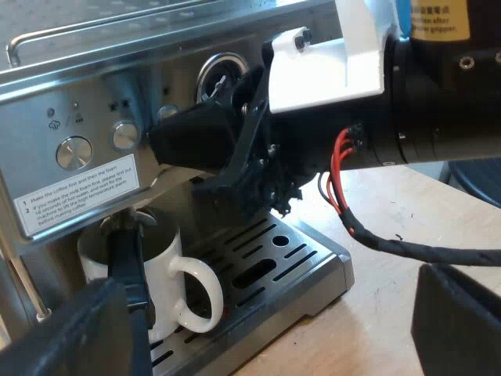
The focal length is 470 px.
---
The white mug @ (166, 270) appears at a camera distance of 0.380 metres.
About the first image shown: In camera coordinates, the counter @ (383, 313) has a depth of 0.522 metres.
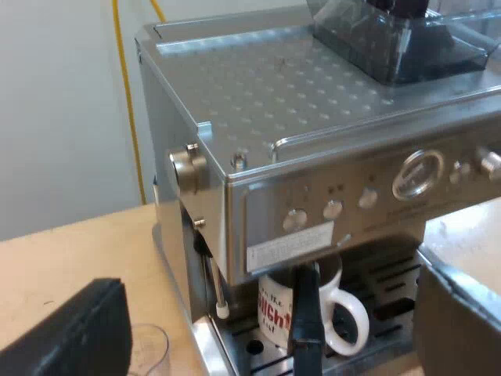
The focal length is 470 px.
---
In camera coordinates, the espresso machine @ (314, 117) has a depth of 0.337 metres.
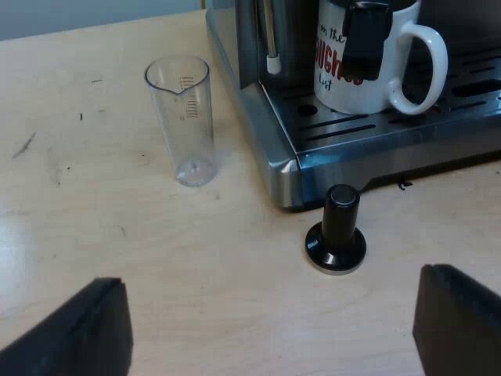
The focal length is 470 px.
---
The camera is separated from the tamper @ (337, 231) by 0.361 metres.
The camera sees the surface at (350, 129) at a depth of 0.417 metres.
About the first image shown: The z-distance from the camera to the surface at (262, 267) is 0.500 metres.
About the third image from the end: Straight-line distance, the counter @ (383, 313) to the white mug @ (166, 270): 0.264 metres.
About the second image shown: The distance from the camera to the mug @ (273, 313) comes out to 0.469 metres.
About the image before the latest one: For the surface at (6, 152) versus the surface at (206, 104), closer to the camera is the surface at (206, 104).
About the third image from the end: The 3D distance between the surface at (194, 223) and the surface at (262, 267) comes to 0.085 metres.
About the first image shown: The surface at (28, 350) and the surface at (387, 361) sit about 0.447 metres from each other.
